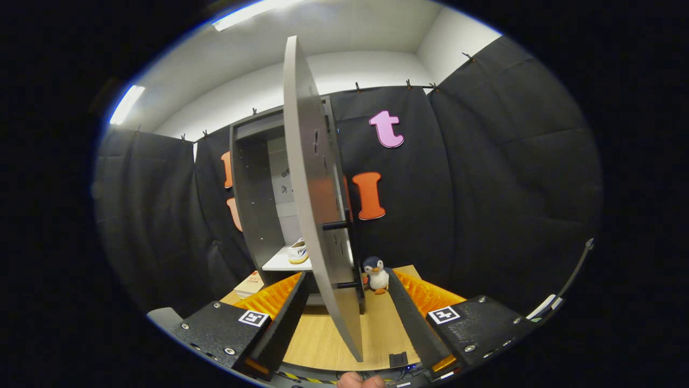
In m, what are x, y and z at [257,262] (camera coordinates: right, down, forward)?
(-0.317, 0.241, 0.517)

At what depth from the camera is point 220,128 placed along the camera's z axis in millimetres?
934

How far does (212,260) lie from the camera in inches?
35.54

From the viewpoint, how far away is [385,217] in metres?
0.935

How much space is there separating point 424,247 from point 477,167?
59.4 centimetres

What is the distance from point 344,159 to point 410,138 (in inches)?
15.61

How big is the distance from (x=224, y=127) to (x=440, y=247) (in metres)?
1.703

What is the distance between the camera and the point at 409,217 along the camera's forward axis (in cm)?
92.3

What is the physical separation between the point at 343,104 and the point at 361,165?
435 mm

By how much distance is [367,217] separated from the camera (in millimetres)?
940

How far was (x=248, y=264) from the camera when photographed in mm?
1016

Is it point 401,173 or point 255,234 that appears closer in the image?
point 255,234

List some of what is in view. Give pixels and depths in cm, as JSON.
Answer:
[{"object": "white shelf", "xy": [280, 264], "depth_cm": 56.0}, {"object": "book", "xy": [250, 284], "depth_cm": 70.3}, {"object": "small penguin plush", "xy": [376, 274], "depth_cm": 71.5}, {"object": "table", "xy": [382, 328], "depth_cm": 46.8}, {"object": "white shoe", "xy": [297, 251], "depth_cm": 58.3}, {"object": "dark shoe cabinet", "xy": [253, 205], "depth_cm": 57.6}]

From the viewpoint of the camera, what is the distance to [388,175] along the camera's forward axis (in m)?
0.909

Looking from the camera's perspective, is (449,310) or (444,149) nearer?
(449,310)

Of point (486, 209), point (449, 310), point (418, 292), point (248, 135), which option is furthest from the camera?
point (486, 209)

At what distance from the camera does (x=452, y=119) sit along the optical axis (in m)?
0.763

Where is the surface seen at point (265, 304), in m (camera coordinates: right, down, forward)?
(-0.055, 0.077, 0.086)
